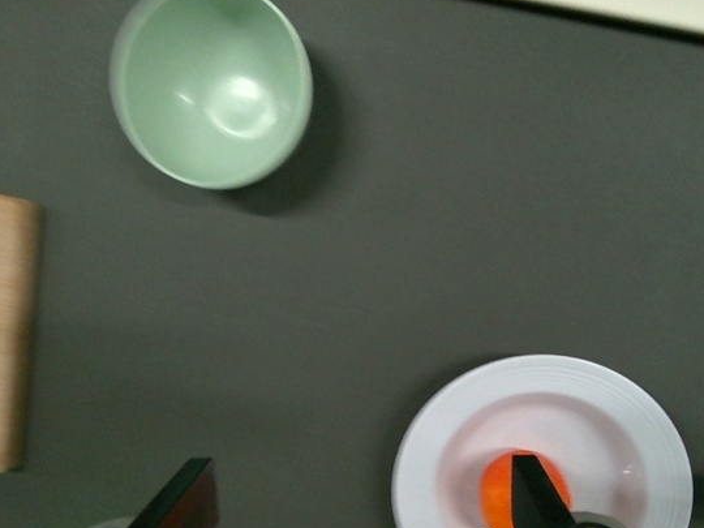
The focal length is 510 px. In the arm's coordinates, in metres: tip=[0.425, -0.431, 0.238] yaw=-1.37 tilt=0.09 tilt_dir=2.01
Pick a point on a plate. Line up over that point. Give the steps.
Plate: pixel (629, 411)
Spot straight below the gripper: (412, 343)
Error right in the image ≈ 0.162 m
Error up in the image ≈ -0.047 m
Image right, in the arm's axes = (cos(yaw), sin(yaw)) = (cos(-1.37), sin(-1.37)) = (0.199, -0.980)
Image up, in the arm's axes = (-sin(yaw), cos(yaw)) = (0.980, 0.199)
Move = error right · image right + error up · image up = 0.162 · (0.199, -0.980) + (-0.047) · (0.980, 0.199) = (-0.014, -0.168) m
Target = tip + move = (0.425, -0.431) + (-0.014, -0.168) = (0.411, -0.599) m
Distance to move = √((-0.014)² + (-0.168)²) = 0.169 m
Lined up before moving (within 0.02 m)? 0.169 ≥ 0.02, so no
